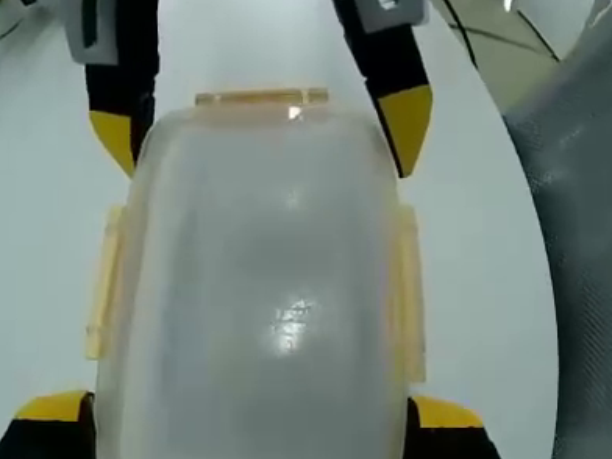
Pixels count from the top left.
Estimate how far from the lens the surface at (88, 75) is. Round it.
Looks like 4 in.
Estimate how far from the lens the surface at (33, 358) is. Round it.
Looks like 6 in.
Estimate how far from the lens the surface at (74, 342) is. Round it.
Looks like 6 in.
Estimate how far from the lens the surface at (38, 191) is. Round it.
Looks like 8 in.
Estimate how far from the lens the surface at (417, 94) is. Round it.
Looks like 4 in.
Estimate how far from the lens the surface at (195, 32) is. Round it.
Looks like 11 in.
